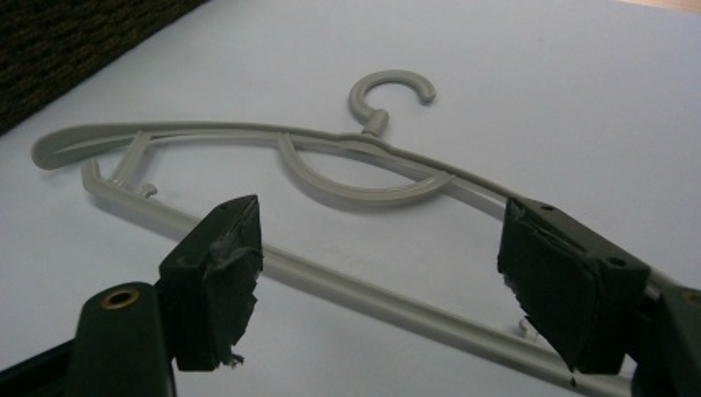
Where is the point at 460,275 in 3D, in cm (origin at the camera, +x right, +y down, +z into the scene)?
(5.9, 4.1, 19.1)

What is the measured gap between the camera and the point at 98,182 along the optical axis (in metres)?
0.232

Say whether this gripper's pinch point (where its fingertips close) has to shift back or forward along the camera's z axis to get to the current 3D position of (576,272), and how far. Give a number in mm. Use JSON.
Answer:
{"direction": "back", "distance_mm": 42}

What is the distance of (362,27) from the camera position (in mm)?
335

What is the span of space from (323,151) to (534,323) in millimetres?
185

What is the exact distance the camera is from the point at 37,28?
28.6 cm

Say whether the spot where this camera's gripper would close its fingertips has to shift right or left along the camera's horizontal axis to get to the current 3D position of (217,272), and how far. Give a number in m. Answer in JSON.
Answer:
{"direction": "left", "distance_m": 0.035}

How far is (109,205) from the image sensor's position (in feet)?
0.775

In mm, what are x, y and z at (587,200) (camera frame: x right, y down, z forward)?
(140, 2, 211)

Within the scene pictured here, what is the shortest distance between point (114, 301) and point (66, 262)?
196 mm

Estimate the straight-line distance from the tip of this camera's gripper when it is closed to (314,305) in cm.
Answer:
9.3

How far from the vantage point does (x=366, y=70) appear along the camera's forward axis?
297mm

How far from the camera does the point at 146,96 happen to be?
0.302 m

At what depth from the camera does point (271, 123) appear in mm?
270

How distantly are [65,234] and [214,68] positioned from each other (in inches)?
6.91

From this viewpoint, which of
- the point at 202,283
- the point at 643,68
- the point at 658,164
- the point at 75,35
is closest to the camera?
the point at 202,283

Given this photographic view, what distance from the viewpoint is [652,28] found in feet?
0.984

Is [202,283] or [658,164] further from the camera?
[658,164]

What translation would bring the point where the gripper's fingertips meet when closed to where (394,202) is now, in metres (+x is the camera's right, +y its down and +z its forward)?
(0.018, -0.004, 0.104)

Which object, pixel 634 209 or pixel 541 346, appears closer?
pixel 541 346

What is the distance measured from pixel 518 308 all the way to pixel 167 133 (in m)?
0.254

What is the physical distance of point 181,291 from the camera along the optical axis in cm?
6.7

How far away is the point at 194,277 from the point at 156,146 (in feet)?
0.773

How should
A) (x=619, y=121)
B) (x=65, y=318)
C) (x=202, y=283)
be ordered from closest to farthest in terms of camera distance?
(x=202, y=283), (x=65, y=318), (x=619, y=121)

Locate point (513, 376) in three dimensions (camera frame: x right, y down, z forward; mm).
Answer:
(74, 81, 161)

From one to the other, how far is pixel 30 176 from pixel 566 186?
366mm

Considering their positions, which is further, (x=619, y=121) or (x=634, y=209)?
(x=619, y=121)
